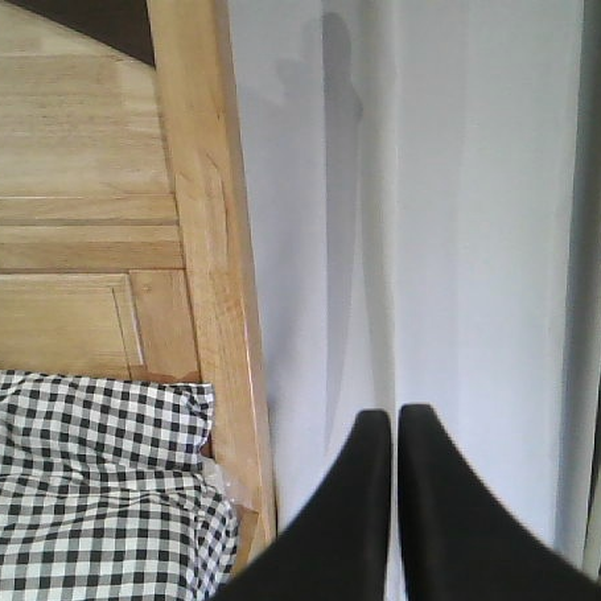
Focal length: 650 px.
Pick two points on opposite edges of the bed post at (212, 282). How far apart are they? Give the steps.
Physical size ≈ 7.1 cm
Endpoints: (190, 285), (253, 278)
Size in the image = √((253 - 190)² + (285 - 278)²) = 63 px
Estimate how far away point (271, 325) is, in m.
0.870
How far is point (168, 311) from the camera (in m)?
0.754
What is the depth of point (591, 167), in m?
0.879
